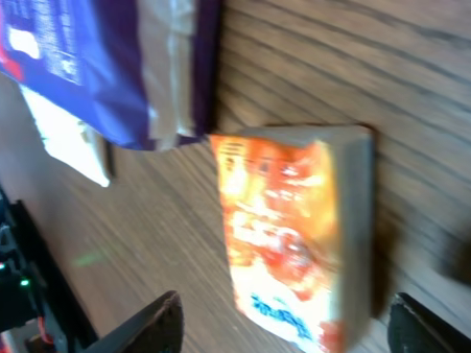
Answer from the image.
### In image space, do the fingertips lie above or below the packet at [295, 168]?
below

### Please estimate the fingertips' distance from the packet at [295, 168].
approximately 4.0 cm

